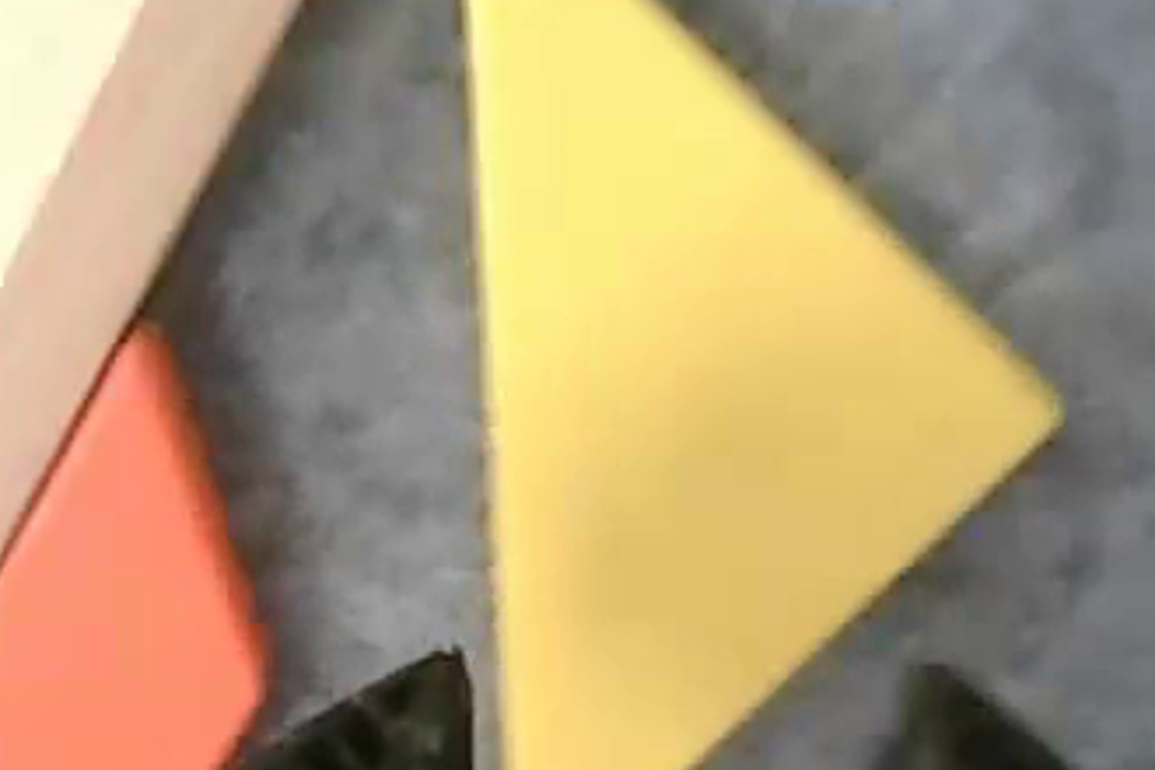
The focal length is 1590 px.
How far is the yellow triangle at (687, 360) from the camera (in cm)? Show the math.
Actual span ≈ 4.3 cm
Opposite edges: (487, 371), (1001, 345)
Span in the image = √((1001 - 487)² + (371 - 345)²) = 515 px
Distance = focal length × actual span / span in the image = 1590 × 4.3 / 515 = 13.3 cm
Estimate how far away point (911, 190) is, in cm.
14.1
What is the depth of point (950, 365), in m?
0.135
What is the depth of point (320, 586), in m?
0.151
